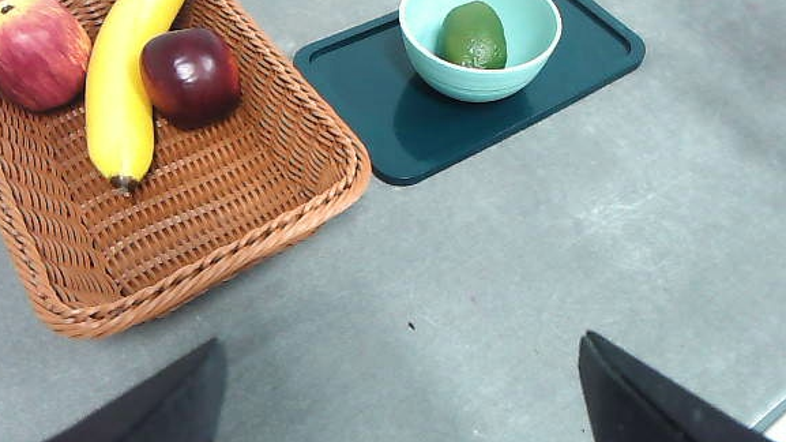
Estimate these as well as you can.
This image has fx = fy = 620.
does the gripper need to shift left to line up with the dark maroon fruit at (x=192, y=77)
yes
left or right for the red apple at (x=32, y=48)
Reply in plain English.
With respect to the fingers, the red apple at (x=32, y=48) is located on the left.
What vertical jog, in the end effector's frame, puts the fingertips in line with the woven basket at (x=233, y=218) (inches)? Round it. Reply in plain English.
The gripper's vertical error to the woven basket at (x=233, y=218), expressed in its own frame, is 3 in down.
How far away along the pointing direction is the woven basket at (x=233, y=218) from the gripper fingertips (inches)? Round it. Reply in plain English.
Along the gripper's pointing direction, the woven basket at (x=233, y=218) lies ahead of the fingertips by 11 in.
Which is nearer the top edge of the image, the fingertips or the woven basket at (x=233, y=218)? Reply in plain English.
The woven basket at (x=233, y=218) is closer to the top edge than the fingertips.
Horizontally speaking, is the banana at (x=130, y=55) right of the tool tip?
no
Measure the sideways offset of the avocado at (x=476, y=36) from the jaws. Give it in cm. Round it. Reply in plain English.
The lateral shift required before the jaws line up with the avocado at (x=476, y=36) is 5 cm right.
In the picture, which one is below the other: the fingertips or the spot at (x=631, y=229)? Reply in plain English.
The fingertips appear below the spot at (x=631, y=229) in the picture.
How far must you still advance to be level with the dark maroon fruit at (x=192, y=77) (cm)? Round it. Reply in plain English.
Only counting the approach direction, the dark maroon fruit at (x=192, y=77) is forward of the fingertip plane by 30 cm.
